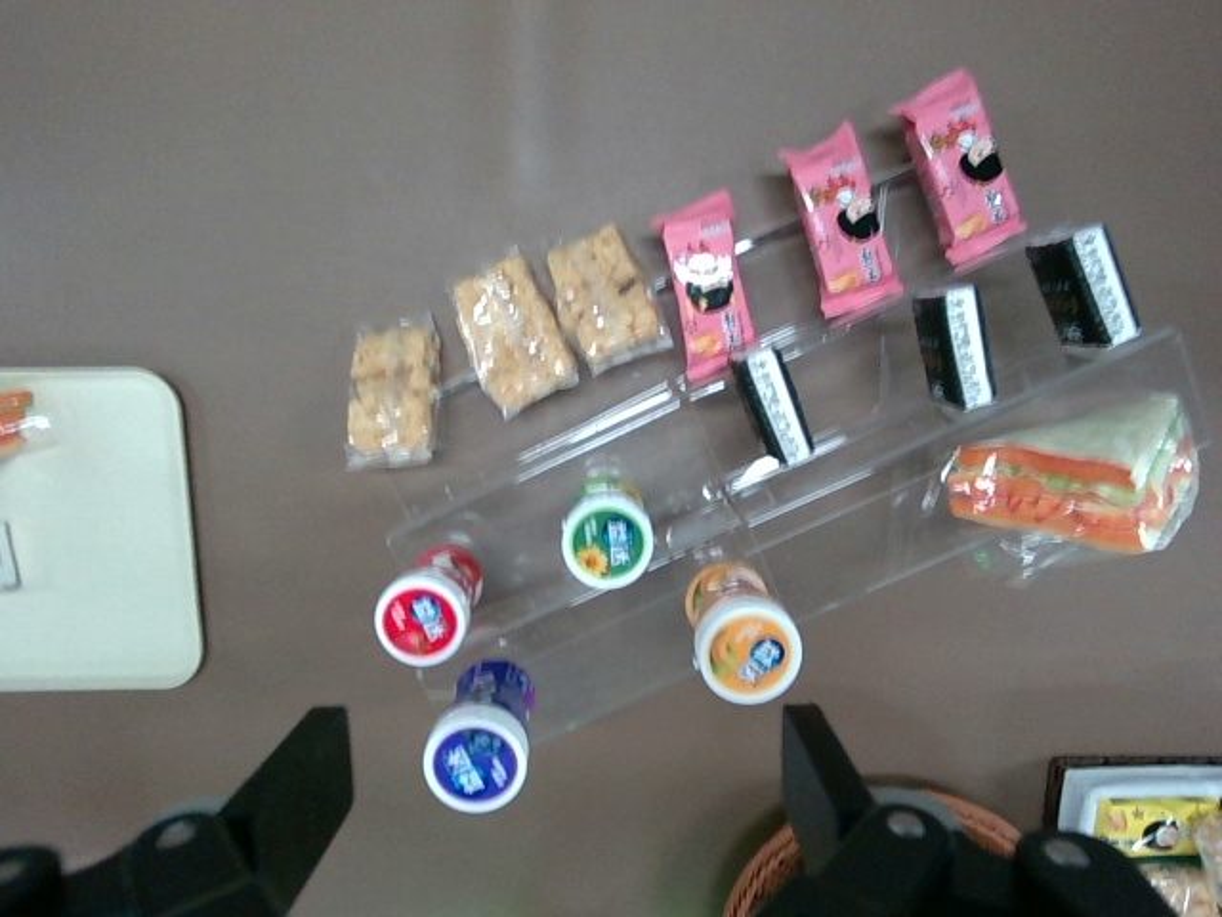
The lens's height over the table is 59.4 cm.
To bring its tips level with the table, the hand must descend 44.9 cm.
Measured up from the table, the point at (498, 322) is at 3.0 cm.
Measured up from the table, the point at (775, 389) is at 14.0 cm.
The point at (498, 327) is 3.1 cm above the table.
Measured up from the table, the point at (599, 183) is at 0.0 cm.
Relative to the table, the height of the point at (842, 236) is 6.4 cm.
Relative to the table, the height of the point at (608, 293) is 3.6 cm.
